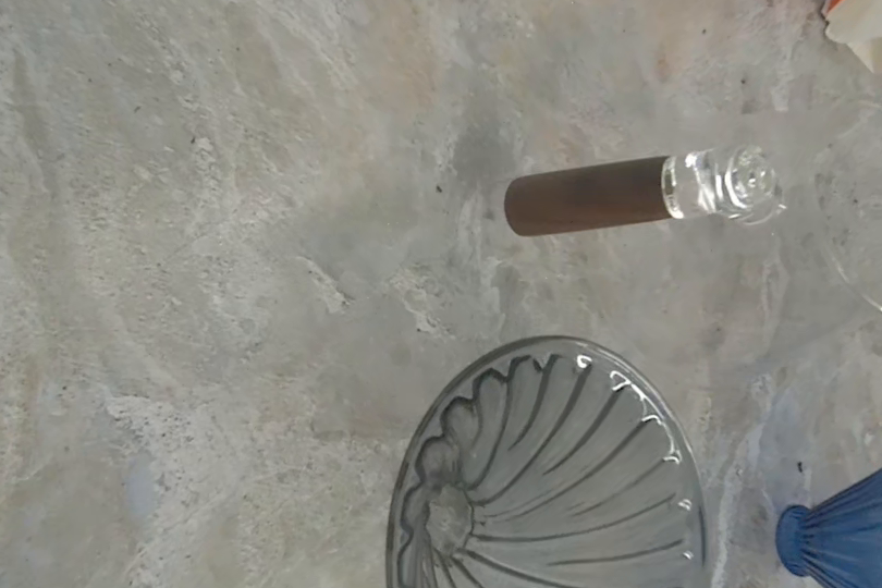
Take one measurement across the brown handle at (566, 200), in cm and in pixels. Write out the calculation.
Actual span ~ 5.9 cm
Edge pixels: (504, 209), (661, 187)
Span in pixels = sqrt((661 - 504)**2 + (209 - 187)**2) = 159 px
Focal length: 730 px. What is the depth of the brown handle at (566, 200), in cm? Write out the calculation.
Distance = focal length * actual span / span in pixels = 730 * 5.9 / 159 = 27.1 cm
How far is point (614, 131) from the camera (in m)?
0.357
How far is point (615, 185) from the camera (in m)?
0.254
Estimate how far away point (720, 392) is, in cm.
35.8
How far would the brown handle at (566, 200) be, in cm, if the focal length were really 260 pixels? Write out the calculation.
Distance = focal length * actual span / span in pixels = 260 * 5.9 / 159 = 9.6 cm
